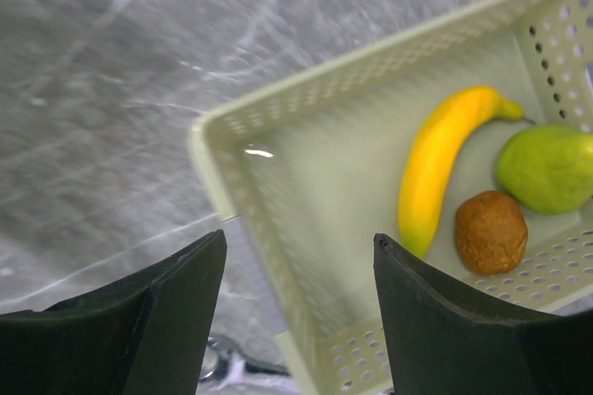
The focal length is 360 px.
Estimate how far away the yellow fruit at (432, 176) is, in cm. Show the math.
Actual span ≈ 13.4 cm
Edge pixels: (398, 225), (495, 89)
Span in the image = √((495 - 398)² + (225 - 89)²) = 167 px
Distance from the camera = focal length · actual span / span in the image = 360 · 13.4 / 167 = 28.9 cm
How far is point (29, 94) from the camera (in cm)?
28.7
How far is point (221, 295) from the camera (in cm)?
30.7
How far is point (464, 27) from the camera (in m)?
0.252
